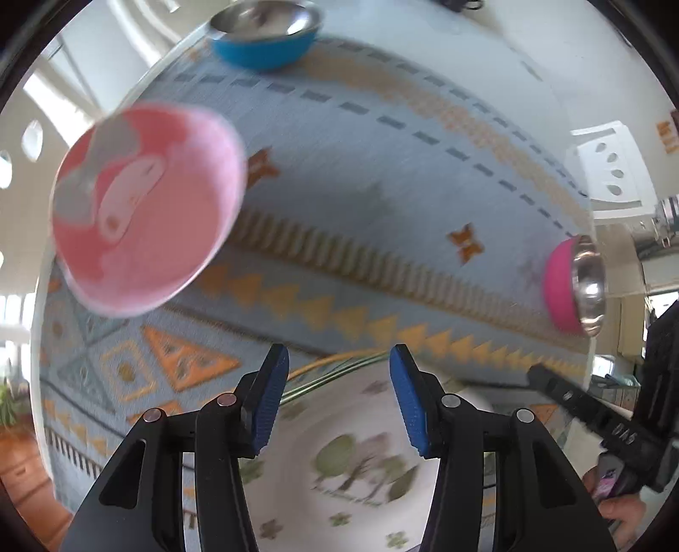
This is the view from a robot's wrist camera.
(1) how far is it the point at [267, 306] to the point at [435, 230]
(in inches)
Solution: Approximately 6.1 inches.
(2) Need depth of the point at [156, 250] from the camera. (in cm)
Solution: Looks like 16.4 centimeters.
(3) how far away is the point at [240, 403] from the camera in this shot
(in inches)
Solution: Its depth is about 2.9 inches.
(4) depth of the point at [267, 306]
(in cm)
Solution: It's 17.9 centimeters away.
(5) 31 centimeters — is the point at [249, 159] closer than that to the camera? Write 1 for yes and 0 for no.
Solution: 1
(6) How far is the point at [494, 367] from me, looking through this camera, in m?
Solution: 0.212 meters or so.
